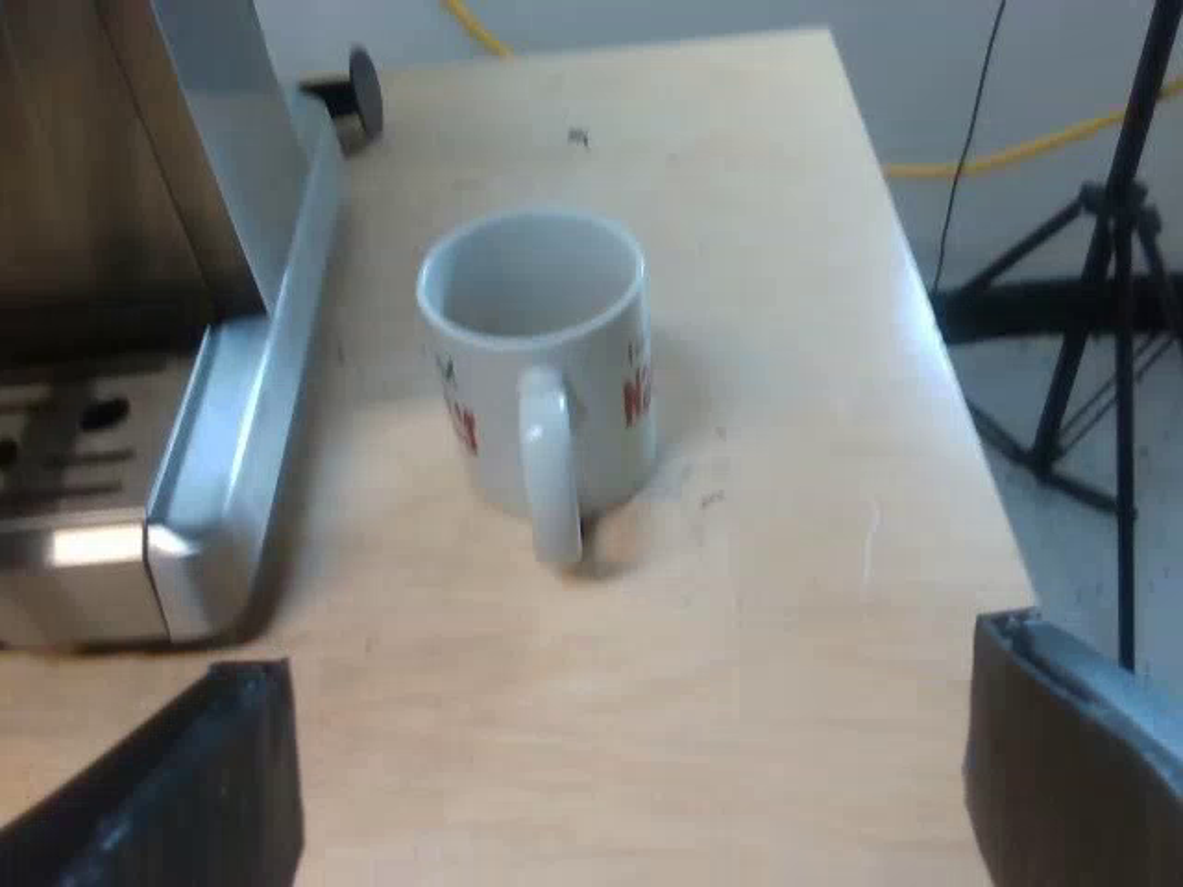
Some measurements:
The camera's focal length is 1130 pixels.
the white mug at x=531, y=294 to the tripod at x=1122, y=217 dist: 86.5 centimeters
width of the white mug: 7.5 centimeters
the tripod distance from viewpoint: 111.2 centimeters
